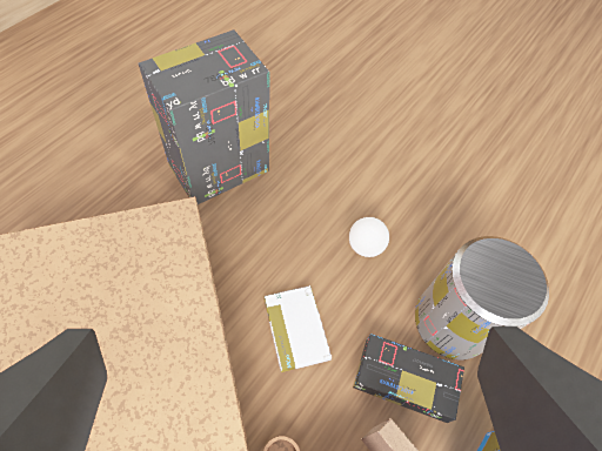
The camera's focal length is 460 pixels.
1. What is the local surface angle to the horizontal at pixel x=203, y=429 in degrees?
0
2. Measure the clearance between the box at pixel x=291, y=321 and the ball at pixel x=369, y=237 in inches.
2.2
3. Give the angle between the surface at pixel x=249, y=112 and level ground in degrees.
90
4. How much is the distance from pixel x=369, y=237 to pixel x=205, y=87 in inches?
7.9
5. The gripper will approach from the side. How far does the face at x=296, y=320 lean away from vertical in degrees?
90
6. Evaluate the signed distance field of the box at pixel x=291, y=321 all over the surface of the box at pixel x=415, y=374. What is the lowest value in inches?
1.0
